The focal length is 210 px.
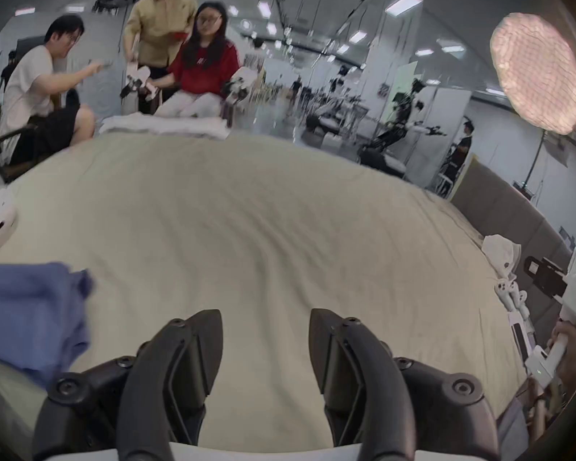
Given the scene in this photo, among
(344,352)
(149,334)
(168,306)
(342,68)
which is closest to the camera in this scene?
(344,352)

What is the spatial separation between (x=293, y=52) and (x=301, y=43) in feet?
1.406

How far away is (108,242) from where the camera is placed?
0.249 meters

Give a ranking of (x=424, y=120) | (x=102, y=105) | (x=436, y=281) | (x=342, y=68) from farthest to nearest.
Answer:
1. (x=342, y=68)
2. (x=424, y=120)
3. (x=102, y=105)
4. (x=436, y=281)

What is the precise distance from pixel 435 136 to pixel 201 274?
354.8 centimetres

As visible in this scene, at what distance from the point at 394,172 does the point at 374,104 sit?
359.4 cm

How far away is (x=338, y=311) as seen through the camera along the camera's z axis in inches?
11.77

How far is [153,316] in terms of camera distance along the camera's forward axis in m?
0.203

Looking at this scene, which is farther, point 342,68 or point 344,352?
point 342,68

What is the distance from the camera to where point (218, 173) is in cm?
51.5

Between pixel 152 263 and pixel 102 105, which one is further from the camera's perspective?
pixel 102 105

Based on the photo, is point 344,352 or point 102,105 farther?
point 102,105

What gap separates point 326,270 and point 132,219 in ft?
1.207

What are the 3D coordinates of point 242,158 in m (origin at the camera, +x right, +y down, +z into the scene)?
(-0.147, -0.235, 0.634)

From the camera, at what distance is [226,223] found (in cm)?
37.5

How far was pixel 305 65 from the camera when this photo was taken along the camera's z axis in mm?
5020

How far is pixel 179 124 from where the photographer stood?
2.420 ft

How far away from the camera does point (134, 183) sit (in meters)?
0.379

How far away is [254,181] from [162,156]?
0.979ft

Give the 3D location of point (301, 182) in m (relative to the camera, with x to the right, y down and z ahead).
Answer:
(0.042, -0.143, 0.612)

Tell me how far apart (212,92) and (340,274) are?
128.7 cm

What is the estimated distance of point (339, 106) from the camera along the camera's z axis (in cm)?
363.2

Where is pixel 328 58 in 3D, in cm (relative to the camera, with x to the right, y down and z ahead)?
(142.6, -526.3, 480.9)
